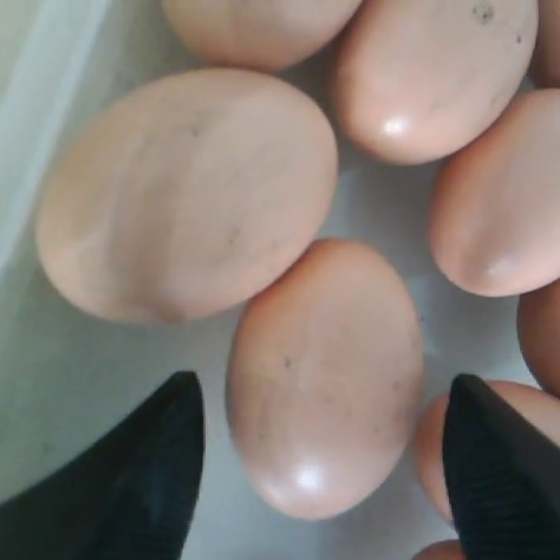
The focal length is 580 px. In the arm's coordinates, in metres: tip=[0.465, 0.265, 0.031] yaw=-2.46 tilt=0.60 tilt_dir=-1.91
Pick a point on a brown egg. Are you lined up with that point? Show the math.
Brown egg: at (190, 194)
Spot straight below the gripper: (330, 413)
Offset right in the picture ~ -0.033 m
Offset up in the picture ~ 0.043 m
Picture right, in the arm's axes = (cos(yaw), sin(yaw)) = (cos(-2.46), sin(-2.46)) = (-0.777, -0.630)
Picture up, in the arm's axes = (-sin(yaw), cos(yaw)) = (0.630, -0.777)
Move = offset right * picture right + offset up * picture up = -0.033 * (-0.777, -0.630) + 0.043 * (0.630, -0.777) = (0.053, -0.013) m
Goal = tip + move = (0.465, 0.265) + (0.053, -0.013) = (0.518, 0.252) m
Length of the move = sqrt(0.053**2 + (-0.013)**2) = 0.055 m
Lined up (within 0.02 m)? 0.055 >= 0.02, so no
